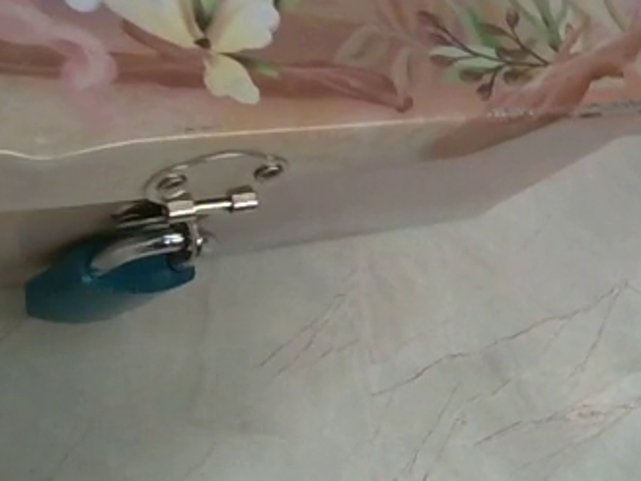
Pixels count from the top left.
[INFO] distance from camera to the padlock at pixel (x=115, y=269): 13.8 centimeters.
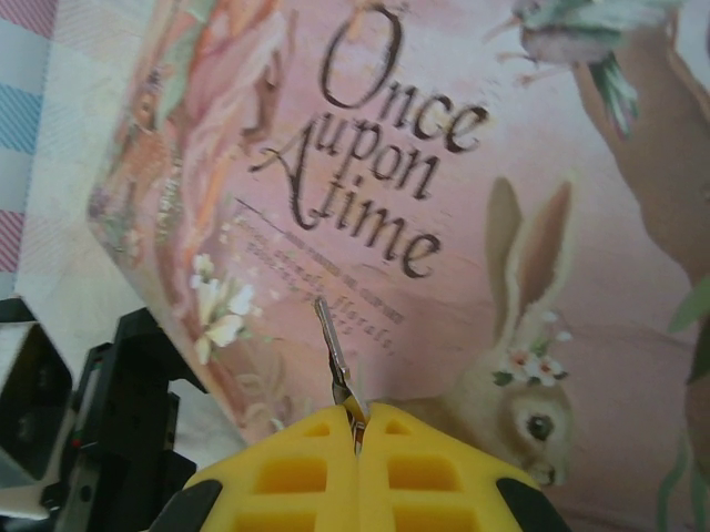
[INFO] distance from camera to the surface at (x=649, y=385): 6.5 centimeters.
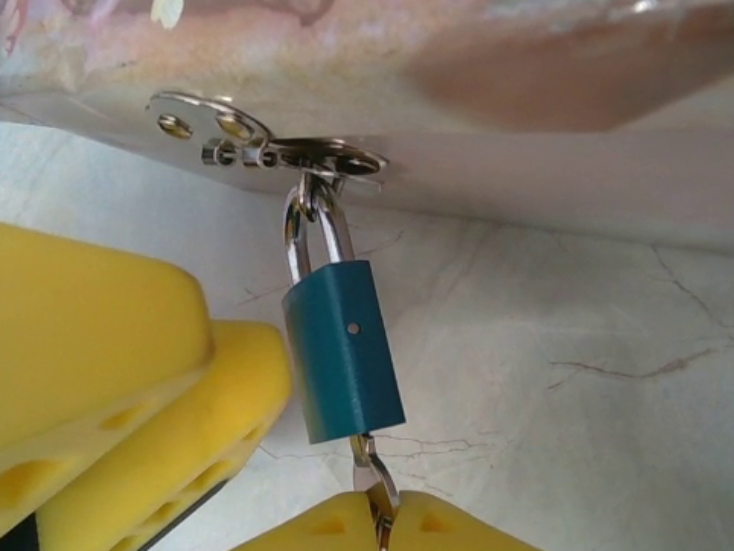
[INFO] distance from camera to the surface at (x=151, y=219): 25.0 centimeters.
